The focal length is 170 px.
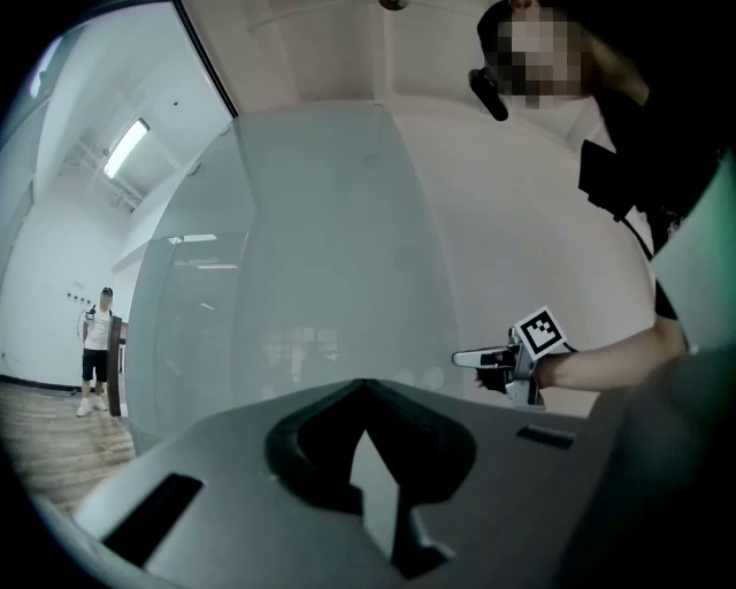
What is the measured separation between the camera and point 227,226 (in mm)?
384

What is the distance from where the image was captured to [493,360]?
9.93 inches

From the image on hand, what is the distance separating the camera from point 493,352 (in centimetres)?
25.4

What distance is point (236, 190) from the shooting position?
1.346 ft
